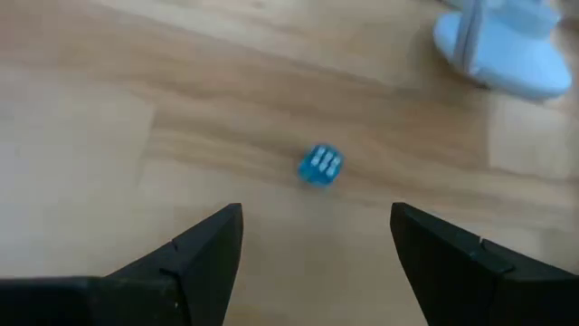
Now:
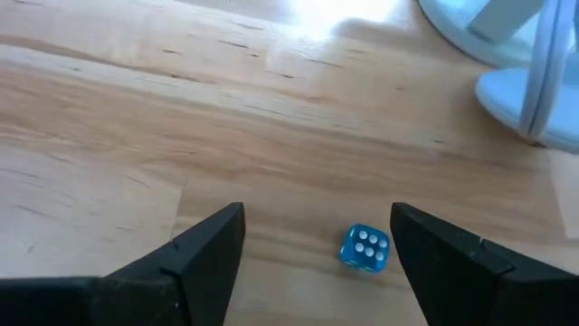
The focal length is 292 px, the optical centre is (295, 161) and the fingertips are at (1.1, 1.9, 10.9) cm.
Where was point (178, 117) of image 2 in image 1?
[153, 41]
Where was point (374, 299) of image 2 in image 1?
[325, 205]
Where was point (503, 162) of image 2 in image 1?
[449, 100]
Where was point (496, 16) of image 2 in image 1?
out of view
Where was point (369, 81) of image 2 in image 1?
[335, 15]
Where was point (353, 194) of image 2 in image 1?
[314, 119]
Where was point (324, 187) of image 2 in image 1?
[288, 113]
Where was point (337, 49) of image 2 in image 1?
out of view
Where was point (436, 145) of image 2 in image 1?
[391, 81]
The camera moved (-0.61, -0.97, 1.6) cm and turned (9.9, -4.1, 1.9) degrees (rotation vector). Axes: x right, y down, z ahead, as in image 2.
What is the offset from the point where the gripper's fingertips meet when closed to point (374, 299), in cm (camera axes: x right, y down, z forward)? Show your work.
Match in image 1: (325, 205)
Lens distortion: small
Without the rotation = (325, 205) rotated by (-9.9, 4.1, -1.9) degrees = (350, 258)
Shift in y = 258 - 299 = -41 px
Pixels from centre = 258 - 161 = 97 px
Depth = (focal length * move down - pixels from centre * move ahead) / shift = (292 * (-0.97) - 97 * 1.6) / (-41) = (-283.24 - 155.2) / (-41) = -438.44 / (-41) = 10.7 cm
Right of the camera = (x - centre x) * depth / focal length = (374 - 295) * 10.7 / 292 = 2.9 cm
Down from the camera = (y - centre y) * depth / focal length = (299 - 161) * 10.7 / 292 = 5.1 cm
Offset = (right, down, depth) - fingertips = (2.9, 5.1, 10.7) - (1.1, 1.9, 10.9) = (1.8, 3.2, -0.2) cm
Between the fingers? no
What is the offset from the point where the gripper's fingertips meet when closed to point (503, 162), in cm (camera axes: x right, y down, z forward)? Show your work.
Match in image 1: (449, 100)
Lens distortion: small
Without the rotation = (449, 100) rotated by (-9.9, 4.1, -1.9) degrees = (472, 144)
Shift in x = 472 - 503 = -31 px
Pixels from centre = 472 - 295 = 177 px
Depth = (focal length * move right - pixels from centre * move ahead) / shift = (292 * (-0.61) - 177 * 1.6) / (-31) = (-178.12 - 283.2) / (-31) = -461.32 / (-31) = 14.9 cm
Right of the camera: about 10.8 cm
Down from the camera: about 0.0 cm
Offset = (right, down, depth) - fingertips = (10.8, 0.0, 14.9) - (1.1, 1.9, 10.9) = (9.7, -1.9, 4.0) cm
Between the fingers? no
